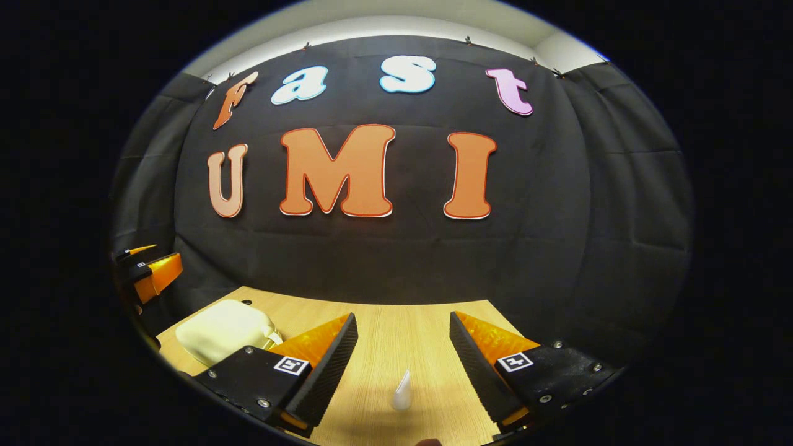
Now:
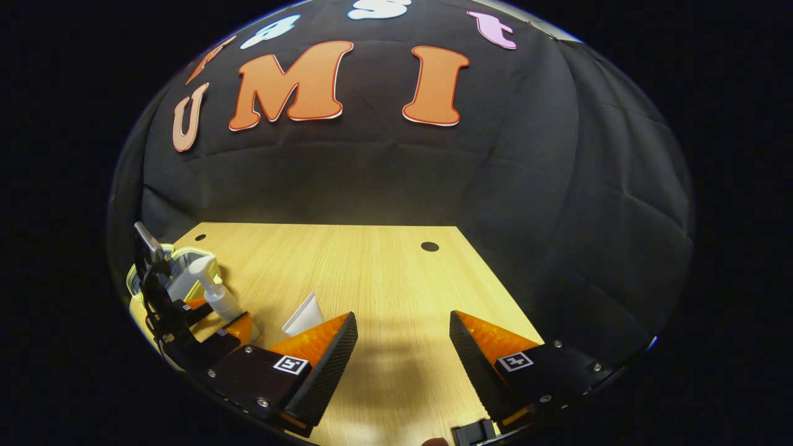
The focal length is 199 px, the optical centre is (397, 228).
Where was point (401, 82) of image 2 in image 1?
[440, 175]
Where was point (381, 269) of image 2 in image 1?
[429, 345]
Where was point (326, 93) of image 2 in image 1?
[376, 190]
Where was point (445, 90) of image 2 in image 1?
[478, 182]
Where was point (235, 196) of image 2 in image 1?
[284, 273]
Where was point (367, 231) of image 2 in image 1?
[411, 310]
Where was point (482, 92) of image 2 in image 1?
[508, 178]
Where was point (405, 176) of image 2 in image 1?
[445, 263]
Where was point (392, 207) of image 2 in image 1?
[433, 290]
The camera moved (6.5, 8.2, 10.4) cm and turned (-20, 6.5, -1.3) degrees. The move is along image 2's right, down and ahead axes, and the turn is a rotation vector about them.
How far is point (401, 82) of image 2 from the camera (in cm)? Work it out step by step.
In image 1: (440, 175)
Lens distortion: too large to triangulate
Estimated depth ≈ 38.3 cm
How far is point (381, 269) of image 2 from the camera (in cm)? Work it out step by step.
In image 1: (429, 345)
Lens distortion: too large to triangulate
Estimated depth ≈ 48.5 cm
